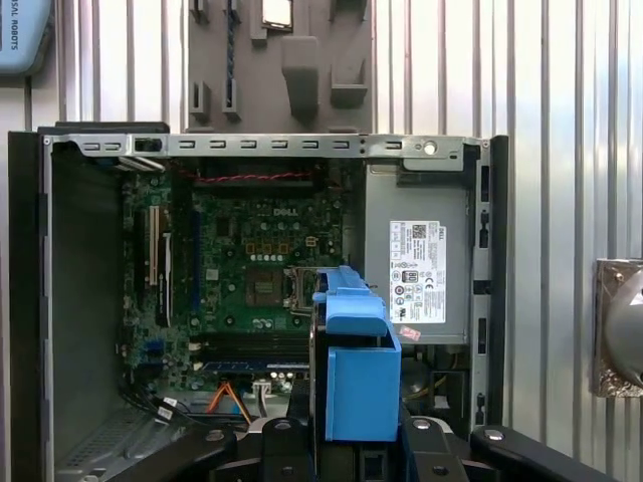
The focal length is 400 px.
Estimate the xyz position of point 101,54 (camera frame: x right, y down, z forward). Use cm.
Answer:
(-25.1, -22.1, 45.6)

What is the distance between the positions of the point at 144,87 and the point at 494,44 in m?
0.410

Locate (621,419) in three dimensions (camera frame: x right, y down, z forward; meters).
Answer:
(0.358, 0.206, 0.467)

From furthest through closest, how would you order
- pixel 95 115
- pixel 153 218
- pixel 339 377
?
pixel 95 115
pixel 153 218
pixel 339 377

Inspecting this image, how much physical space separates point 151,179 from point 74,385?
0.722 ft

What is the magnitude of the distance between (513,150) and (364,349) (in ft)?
1.418

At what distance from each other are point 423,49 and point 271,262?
0.301m

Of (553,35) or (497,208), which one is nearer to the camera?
(497,208)

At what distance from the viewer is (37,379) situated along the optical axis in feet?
0.943

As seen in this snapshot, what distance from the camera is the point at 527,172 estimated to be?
462mm

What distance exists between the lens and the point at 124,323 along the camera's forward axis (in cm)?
44.1

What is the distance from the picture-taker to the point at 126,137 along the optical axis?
28.4 centimetres

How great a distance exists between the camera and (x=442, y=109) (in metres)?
0.460

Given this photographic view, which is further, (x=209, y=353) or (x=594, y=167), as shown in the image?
(x=594, y=167)

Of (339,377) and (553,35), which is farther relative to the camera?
(553,35)

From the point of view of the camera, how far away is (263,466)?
0.309ft

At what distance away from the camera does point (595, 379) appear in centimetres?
46.2

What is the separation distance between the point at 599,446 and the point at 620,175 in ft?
1.055

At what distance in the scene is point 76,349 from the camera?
0.338 m

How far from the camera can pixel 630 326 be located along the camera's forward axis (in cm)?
42.7

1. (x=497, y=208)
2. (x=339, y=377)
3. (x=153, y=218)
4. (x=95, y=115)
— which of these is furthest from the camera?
(x=95, y=115)

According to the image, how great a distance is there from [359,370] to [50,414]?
29.0 centimetres

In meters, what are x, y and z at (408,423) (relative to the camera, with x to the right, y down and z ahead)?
(0.026, 0.051, 0.114)
